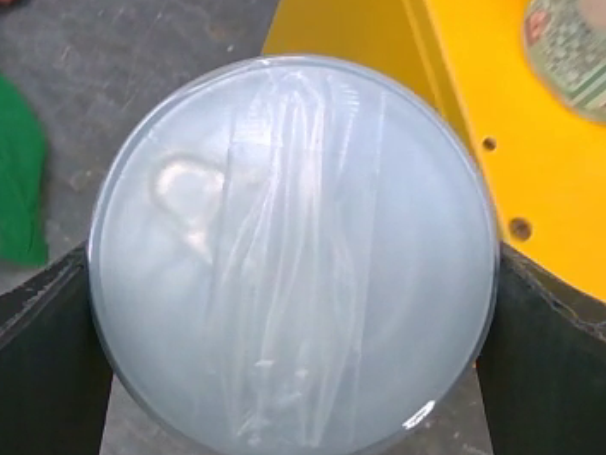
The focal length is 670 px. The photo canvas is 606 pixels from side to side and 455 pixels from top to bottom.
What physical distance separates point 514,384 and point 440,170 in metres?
0.040

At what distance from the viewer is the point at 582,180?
0.238 m

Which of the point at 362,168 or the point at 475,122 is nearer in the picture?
the point at 362,168

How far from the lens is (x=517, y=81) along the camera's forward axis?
9.70 inches

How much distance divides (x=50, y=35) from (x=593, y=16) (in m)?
0.499

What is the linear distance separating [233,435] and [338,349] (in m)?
0.023

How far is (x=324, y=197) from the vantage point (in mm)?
121

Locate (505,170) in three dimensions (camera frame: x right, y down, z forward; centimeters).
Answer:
(7.1, -2.0, 23.2)

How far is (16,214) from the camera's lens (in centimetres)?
48.8

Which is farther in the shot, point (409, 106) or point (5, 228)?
point (5, 228)

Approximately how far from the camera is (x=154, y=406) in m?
0.117

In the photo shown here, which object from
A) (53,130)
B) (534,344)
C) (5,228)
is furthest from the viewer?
(53,130)

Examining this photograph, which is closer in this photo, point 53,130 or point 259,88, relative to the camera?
point 259,88

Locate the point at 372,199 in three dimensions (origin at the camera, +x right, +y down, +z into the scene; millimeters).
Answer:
(13, -5, 122)

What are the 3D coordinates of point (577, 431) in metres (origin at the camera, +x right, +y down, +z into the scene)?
(0.037, 0.027, 0.091)

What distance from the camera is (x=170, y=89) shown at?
59.5cm

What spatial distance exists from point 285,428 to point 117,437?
420 millimetres

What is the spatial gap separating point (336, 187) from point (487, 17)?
16.4 centimetres

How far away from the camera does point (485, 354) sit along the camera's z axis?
0.436 ft

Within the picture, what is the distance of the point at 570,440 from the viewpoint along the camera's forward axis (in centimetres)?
9.3

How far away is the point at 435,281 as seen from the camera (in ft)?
0.396

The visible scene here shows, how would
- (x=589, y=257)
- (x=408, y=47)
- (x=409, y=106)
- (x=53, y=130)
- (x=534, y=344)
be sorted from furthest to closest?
(x=53, y=130)
(x=408, y=47)
(x=589, y=257)
(x=409, y=106)
(x=534, y=344)

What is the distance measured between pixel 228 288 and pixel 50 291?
29 millimetres
